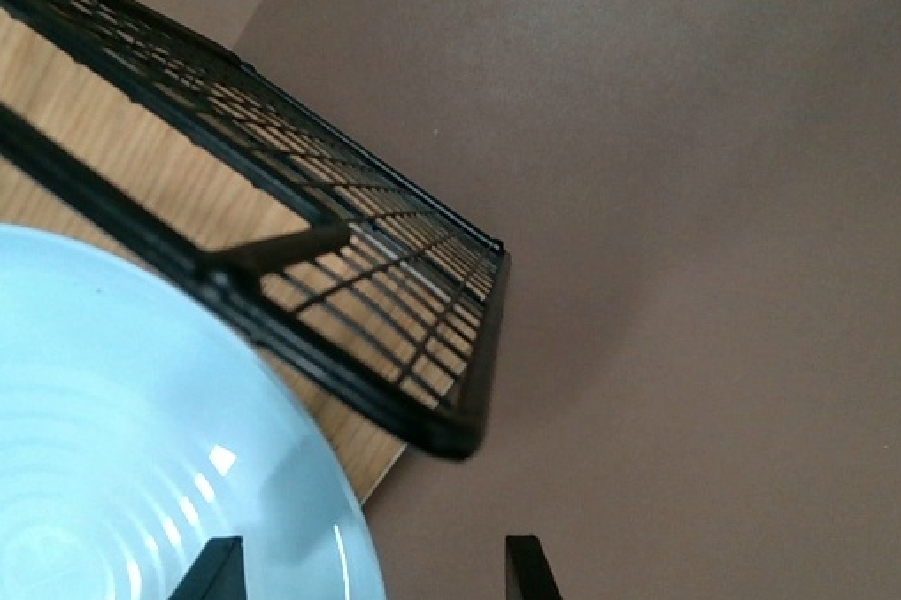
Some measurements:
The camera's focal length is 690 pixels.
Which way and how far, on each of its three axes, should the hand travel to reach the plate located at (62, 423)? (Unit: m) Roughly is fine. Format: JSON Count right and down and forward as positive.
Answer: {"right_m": -0.08, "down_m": -0.03, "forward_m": 0.01}
